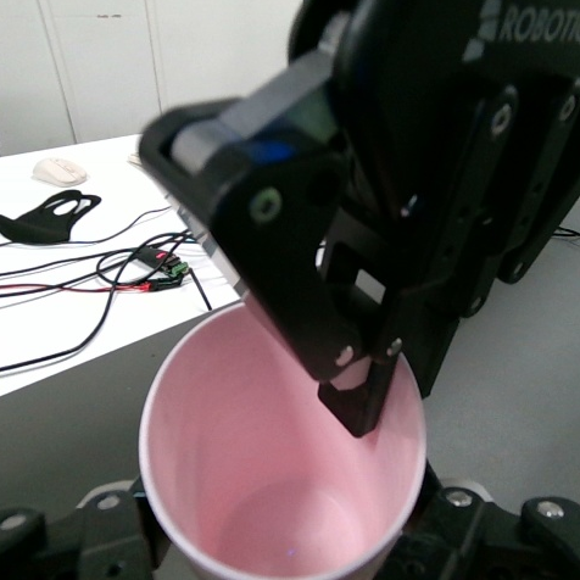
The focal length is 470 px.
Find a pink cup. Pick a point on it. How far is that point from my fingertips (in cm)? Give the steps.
Where the fingertips would meet: at (293, 471), depth ≈ 16.4 cm
Pink cup: at (263, 489), depth ≈ 18.9 cm
Forward = object depth − fingertip depth = 18.9 − 16.4 = 2.5 cm
Right of the fingertips ≈ -1.4 cm
Down from the fingertips ≈ 1.7 cm
Total distance = √(forward² + right² + down²) = √(2.5² + (-1.4)² + 1.7²) = 3.3 cm
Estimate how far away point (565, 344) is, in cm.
58.0
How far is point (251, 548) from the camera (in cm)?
17.2
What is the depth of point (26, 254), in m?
0.685
